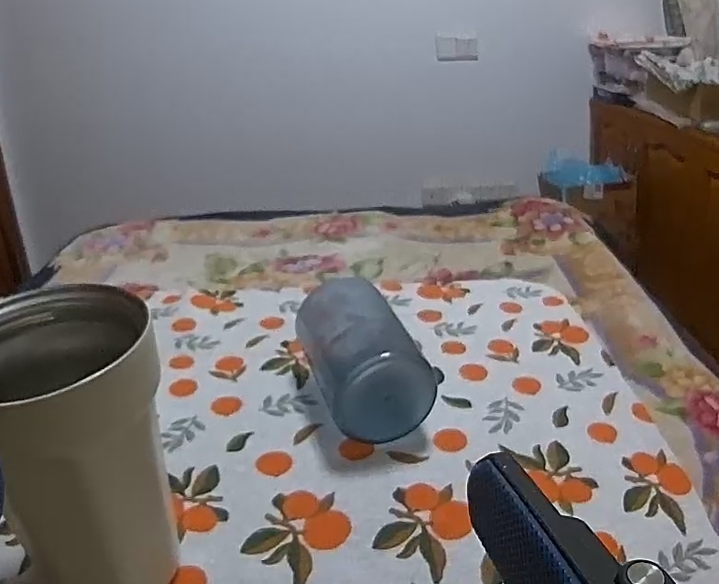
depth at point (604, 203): 6.0 feet
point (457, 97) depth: 7.0 feet
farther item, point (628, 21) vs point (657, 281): point (628, 21)
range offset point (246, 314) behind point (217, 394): 0.3 feet
